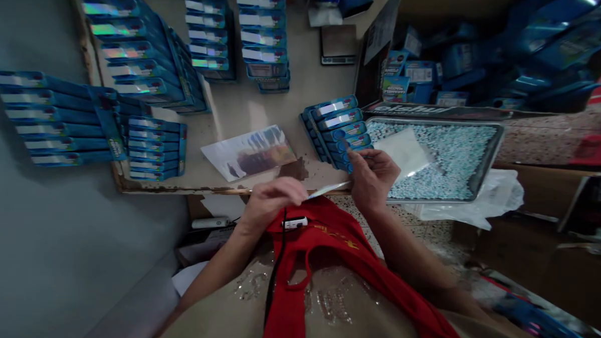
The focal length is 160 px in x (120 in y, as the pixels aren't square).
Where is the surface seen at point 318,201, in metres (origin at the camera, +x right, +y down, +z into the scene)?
(0.074, 0.173, 0.654)

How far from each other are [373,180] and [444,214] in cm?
100.6

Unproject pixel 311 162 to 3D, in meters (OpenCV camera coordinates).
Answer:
(0.036, -0.031, 0.553)

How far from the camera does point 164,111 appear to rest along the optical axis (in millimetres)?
458

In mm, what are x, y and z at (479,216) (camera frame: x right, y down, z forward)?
(951, 332, 903)

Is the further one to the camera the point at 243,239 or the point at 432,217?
the point at 432,217

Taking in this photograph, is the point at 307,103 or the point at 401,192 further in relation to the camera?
the point at 401,192

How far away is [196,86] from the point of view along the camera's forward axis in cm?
39.9

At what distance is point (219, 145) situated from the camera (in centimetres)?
46.7

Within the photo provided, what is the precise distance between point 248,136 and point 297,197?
1.174 feet

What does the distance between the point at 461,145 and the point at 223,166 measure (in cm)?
84.0

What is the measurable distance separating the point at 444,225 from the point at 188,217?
96.80 inches

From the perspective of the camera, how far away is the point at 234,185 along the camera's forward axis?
1.783ft

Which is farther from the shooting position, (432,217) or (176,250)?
(432,217)

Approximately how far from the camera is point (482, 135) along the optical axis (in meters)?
0.60

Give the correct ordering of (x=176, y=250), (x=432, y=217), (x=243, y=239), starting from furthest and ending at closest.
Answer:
(x=432, y=217)
(x=176, y=250)
(x=243, y=239)

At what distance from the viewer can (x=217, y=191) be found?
1.756 ft

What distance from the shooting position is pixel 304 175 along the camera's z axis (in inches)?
22.04

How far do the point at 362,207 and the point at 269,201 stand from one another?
149 mm

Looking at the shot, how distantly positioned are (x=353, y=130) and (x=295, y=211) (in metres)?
0.39

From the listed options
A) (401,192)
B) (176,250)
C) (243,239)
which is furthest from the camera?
(176,250)

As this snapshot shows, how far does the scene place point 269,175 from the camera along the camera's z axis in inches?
21.33

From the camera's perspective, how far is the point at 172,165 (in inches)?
17.63
